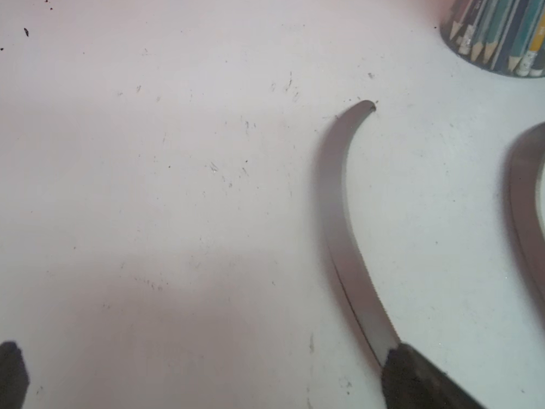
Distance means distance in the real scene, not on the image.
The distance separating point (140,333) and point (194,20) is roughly 9 inches.
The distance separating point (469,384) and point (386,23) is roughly 10 inches.
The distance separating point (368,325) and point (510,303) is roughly 3 inches.
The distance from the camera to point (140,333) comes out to 6 inches.
